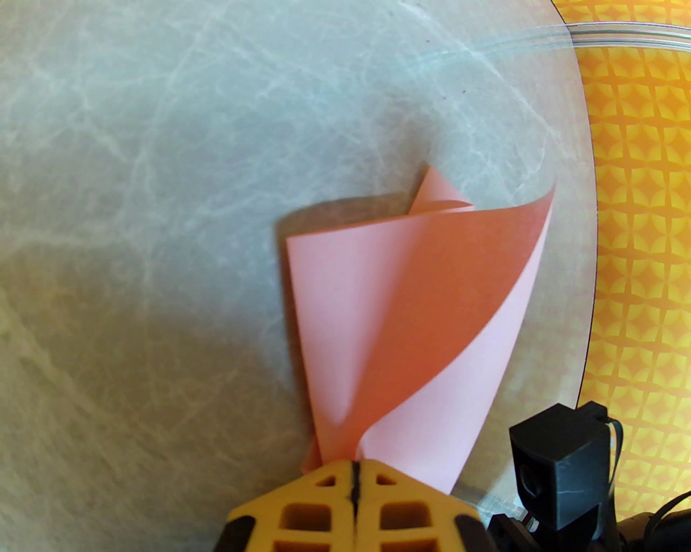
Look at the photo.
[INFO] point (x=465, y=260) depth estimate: 95mm
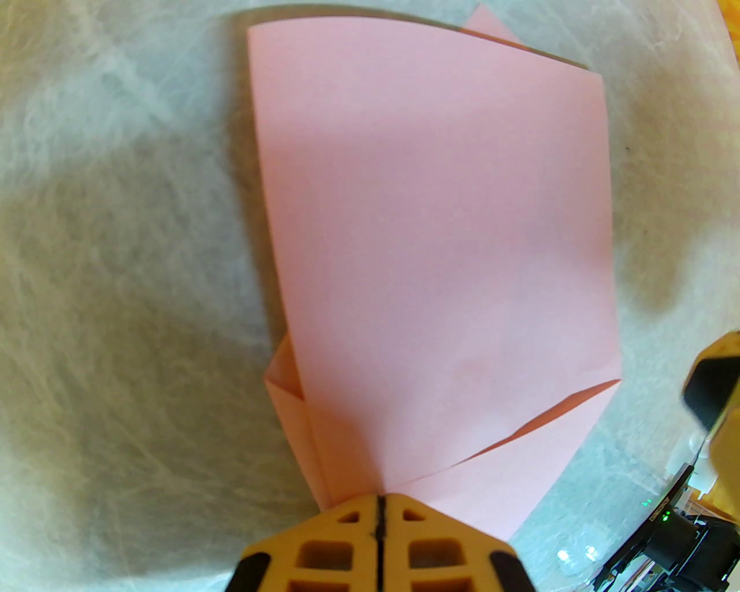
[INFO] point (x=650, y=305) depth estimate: 130mm
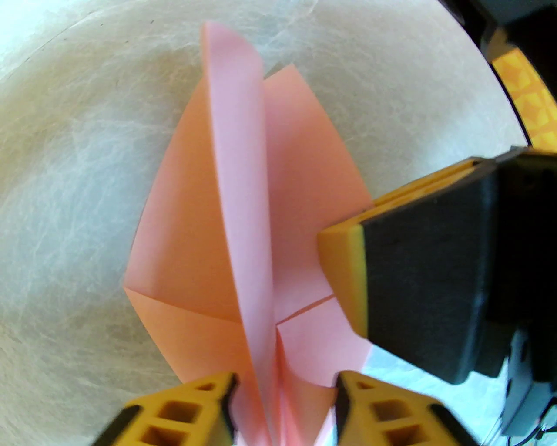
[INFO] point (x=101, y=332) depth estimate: 87mm
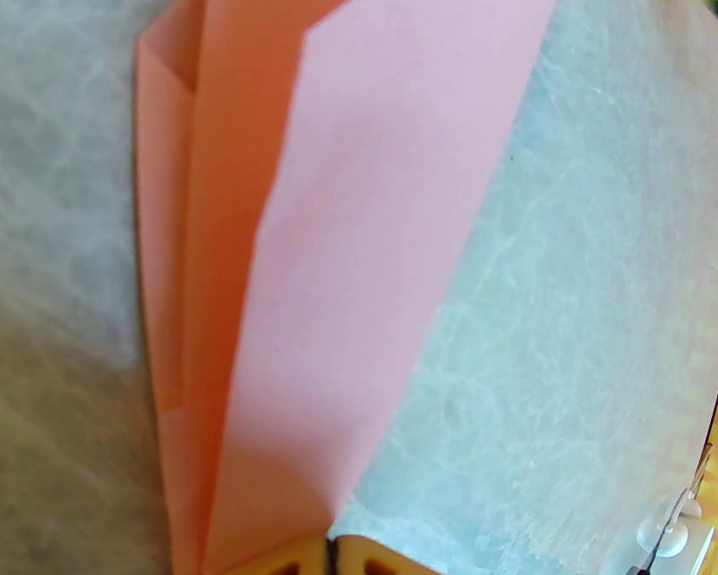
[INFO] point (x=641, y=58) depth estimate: 159mm
